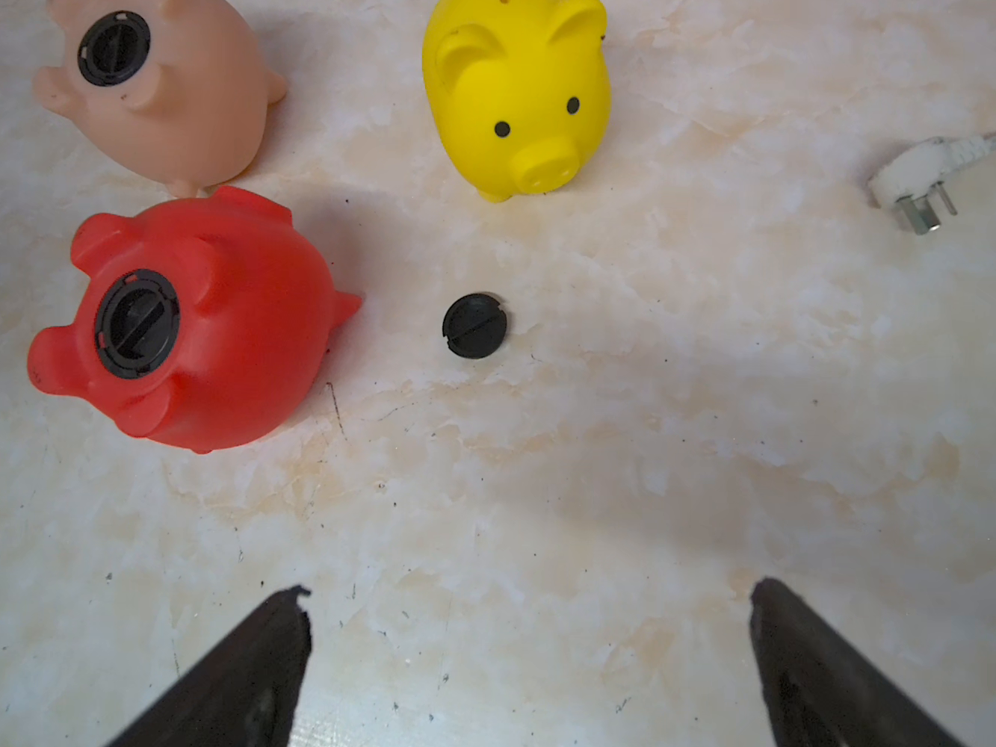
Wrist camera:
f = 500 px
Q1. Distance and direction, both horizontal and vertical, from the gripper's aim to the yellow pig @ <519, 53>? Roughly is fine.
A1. 1 centimetre to the left / 9 centimetres up

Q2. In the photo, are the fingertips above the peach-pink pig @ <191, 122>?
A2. no

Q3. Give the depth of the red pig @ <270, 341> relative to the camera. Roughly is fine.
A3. about 23 centimetres

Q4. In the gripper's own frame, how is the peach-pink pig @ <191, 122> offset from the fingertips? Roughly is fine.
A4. 19 centimetres to the left, 6 centimetres up and 24 centimetres forward

